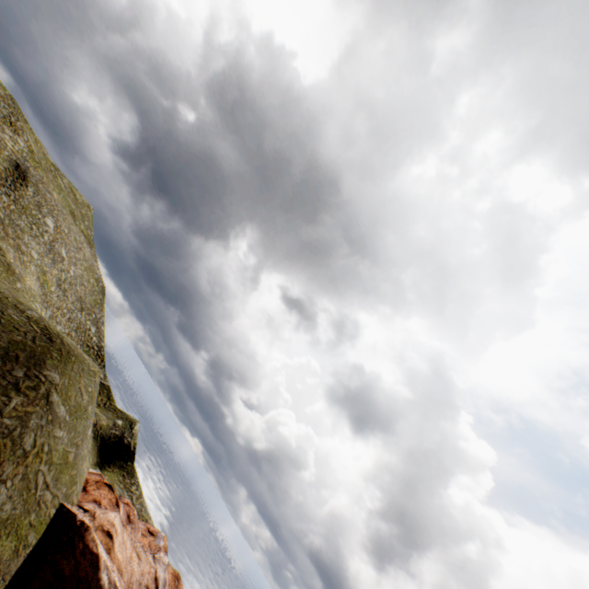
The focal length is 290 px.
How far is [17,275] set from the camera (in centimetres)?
2895

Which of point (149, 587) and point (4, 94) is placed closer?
point (149, 587)

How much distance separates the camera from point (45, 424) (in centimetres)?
1856

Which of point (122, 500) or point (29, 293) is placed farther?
point (29, 293)

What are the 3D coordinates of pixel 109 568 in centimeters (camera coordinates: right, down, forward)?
(-1224, 1816, 1953)

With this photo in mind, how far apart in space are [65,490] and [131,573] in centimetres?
964

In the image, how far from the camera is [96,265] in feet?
199

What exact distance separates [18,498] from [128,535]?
12534mm

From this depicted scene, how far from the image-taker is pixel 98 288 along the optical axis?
55.5 m

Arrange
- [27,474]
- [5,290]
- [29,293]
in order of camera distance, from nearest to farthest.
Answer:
[27,474]
[5,290]
[29,293]

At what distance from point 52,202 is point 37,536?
144 feet

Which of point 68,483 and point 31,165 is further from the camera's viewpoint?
point 31,165

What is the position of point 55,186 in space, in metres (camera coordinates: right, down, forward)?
(-44.30, -20.06, 54.62)

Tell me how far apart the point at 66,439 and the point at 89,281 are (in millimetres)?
40004

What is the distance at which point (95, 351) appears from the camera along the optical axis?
47375 mm

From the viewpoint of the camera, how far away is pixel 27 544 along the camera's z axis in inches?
668

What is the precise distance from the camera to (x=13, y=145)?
41.6m

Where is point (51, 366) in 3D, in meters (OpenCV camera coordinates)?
(-16.84, 5.00, 20.38)

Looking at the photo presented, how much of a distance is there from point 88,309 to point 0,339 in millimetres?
34383

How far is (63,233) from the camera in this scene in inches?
1750

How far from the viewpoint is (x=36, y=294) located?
32031 mm

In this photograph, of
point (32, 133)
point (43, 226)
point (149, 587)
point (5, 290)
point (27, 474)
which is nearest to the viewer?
point (27, 474)

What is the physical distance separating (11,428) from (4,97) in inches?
2117
